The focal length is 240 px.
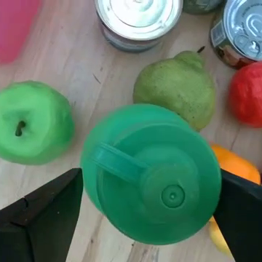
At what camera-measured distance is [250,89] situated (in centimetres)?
22.7

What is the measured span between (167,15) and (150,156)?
0.622 feet

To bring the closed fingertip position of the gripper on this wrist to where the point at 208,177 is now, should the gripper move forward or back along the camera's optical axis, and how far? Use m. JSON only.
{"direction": "back", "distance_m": 0.022}

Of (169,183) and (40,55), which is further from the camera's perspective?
(40,55)

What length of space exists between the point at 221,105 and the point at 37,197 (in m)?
0.249

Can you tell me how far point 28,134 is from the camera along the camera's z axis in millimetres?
183

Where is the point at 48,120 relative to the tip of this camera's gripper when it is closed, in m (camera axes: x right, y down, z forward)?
(-0.071, -0.029, 0.076)

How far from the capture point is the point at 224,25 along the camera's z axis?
24.3 cm

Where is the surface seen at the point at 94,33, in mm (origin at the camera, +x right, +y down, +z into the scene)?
(-41, -108, 262)

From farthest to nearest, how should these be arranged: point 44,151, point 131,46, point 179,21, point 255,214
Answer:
point 179,21, point 131,46, point 44,151, point 255,214

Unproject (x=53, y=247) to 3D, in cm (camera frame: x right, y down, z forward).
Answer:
(-2.5, 3.7, 7.4)

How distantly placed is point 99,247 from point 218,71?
9.50 inches

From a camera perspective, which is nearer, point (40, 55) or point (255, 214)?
point (255, 214)

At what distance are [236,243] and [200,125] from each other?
135 millimetres

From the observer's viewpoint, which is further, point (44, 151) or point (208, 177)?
point (44, 151)

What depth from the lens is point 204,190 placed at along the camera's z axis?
87mm

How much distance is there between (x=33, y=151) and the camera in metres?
0.185

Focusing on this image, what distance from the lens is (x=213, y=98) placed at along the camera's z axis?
0.696 ft

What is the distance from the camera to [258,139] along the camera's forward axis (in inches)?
11.05

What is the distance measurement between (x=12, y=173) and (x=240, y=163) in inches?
8.99

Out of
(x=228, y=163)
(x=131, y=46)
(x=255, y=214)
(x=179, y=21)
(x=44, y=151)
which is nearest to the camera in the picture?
(x=255, y=214)

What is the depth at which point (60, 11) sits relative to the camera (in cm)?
25.8

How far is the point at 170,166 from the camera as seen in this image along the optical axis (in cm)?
8.0

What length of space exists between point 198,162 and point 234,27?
0.694 ft

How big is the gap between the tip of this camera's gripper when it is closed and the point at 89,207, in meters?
0.169

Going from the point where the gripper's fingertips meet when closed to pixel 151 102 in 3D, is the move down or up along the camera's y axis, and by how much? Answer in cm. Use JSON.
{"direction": "up", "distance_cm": 4.5}

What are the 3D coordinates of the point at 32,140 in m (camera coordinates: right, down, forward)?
(-0.078, 0.007, 0.183)
